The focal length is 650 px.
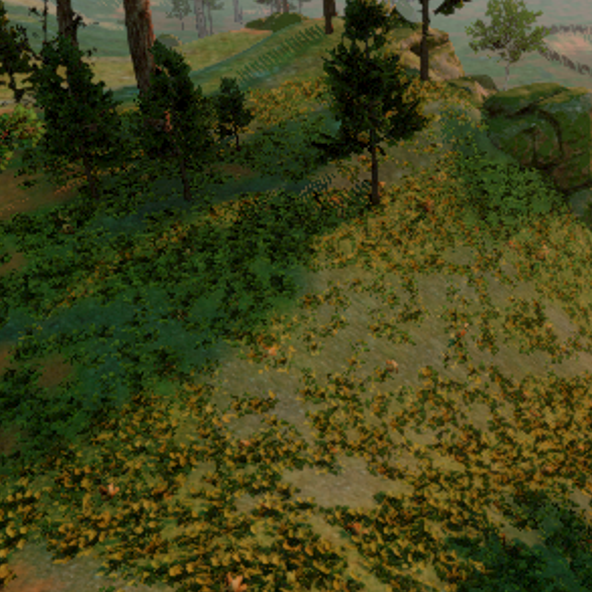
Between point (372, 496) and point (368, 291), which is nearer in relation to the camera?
point (372, 496)

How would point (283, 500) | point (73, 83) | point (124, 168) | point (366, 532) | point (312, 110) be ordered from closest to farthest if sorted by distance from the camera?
1. point (366, 532)
2. point (283, 500)
3. point (73, 83)
4. point (124, 168)
5. point (312, 110)

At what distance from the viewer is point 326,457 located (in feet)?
62.1

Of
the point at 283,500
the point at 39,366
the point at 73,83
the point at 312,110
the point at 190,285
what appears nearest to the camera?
the point at 283,500

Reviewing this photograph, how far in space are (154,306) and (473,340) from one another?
11898 millimetres

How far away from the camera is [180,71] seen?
2459cm

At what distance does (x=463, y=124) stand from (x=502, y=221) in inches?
233

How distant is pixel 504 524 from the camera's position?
663 inches

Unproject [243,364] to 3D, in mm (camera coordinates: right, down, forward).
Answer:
(-1579, 2132, 21487)

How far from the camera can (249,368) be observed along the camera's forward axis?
21405mm

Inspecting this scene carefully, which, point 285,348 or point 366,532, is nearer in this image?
point 366,532

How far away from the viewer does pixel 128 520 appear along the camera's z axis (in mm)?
16734

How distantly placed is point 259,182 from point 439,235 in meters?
8.36

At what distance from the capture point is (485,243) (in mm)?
28213

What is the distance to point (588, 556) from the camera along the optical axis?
1677 cm

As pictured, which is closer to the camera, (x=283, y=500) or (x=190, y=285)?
(x=283, y=500)

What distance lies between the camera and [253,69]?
40249mm

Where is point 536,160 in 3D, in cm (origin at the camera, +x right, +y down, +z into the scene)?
(1247, -706, 3173)

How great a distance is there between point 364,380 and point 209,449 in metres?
5.74

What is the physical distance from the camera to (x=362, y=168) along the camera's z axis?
30.2 meters

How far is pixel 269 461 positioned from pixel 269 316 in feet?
19.2

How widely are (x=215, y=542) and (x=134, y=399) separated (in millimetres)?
6346

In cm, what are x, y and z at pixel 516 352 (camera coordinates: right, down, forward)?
(894, 224, 2535)
